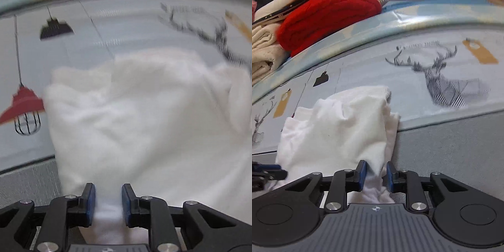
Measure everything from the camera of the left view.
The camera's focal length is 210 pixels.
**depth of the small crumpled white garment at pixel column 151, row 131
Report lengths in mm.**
It's 181 millimetres away.

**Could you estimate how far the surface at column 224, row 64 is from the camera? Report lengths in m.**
I'd say 0.32 metres.

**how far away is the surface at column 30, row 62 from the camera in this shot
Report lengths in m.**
Looks like 0.26 metres.

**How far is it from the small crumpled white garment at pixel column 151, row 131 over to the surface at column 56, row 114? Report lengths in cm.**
Looks like 9 centimetres.

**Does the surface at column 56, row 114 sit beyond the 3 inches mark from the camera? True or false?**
True.

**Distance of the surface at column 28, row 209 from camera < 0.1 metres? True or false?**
True.

